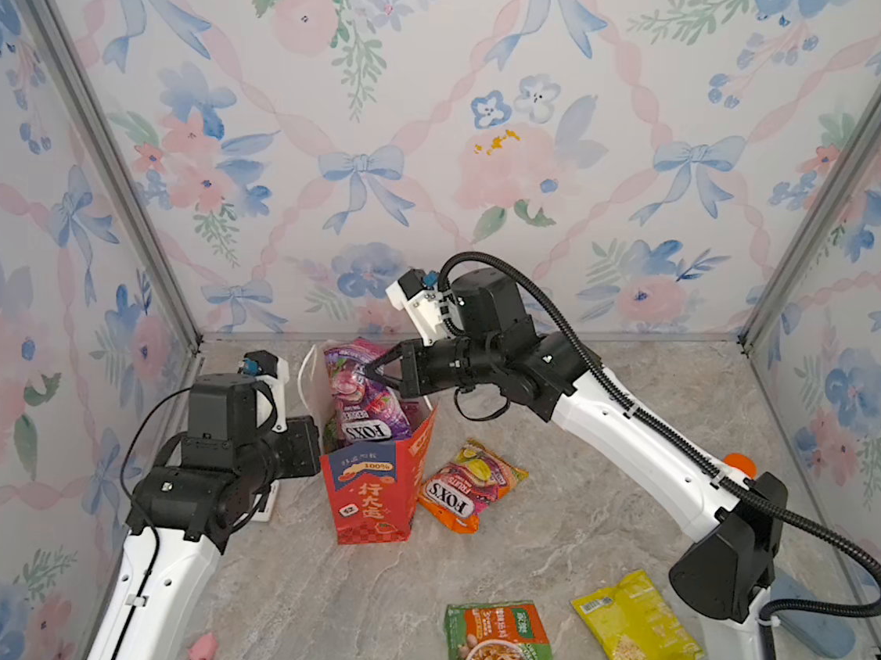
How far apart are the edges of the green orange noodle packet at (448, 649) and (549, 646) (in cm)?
14.5
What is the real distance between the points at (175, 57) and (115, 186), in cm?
23.7
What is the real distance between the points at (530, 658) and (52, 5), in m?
1.104
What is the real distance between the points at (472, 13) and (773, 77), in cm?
46.0
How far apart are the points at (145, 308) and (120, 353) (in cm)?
12.9
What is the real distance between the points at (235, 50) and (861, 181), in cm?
100.3
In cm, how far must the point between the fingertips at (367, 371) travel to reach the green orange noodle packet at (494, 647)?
43.5
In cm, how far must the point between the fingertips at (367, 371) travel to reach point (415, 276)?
13.9
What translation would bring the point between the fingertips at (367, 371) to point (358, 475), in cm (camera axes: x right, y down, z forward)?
-1.8, 14.0, 5.1
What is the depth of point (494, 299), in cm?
58.7
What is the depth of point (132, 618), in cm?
43.3
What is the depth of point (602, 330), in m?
1.263
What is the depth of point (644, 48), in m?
0.849
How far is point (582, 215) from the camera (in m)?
1.060
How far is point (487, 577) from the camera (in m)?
0.905
